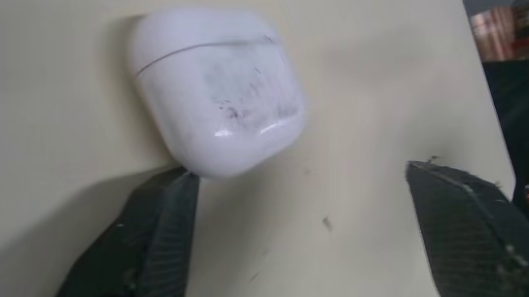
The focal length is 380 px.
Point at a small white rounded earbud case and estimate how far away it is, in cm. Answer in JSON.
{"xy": [221, 90], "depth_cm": 8.5}
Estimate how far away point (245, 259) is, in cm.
10.4
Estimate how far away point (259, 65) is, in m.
0.098
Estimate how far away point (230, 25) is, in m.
0.094
